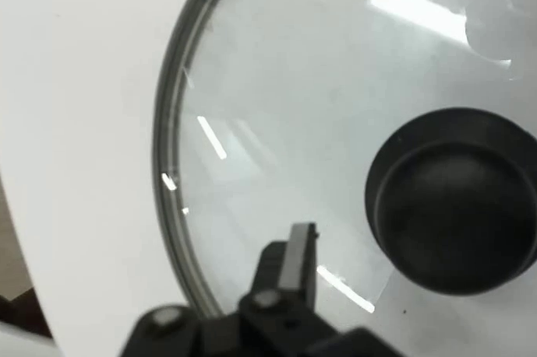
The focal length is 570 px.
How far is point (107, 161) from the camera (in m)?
0.26
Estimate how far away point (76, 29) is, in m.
0.25
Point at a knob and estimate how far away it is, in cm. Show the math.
Location: (456, 205)
Opposite edges: (420, 116), (504, 283)
Span in the image = √((504 - 420)² + (283 - 116)²) = 187 px
True span ≈ 5.6 cm
Depth = focal length · true span / span in the image = 570 · 5.6 / 187 = 17.1 cm
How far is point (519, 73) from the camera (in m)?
0.20
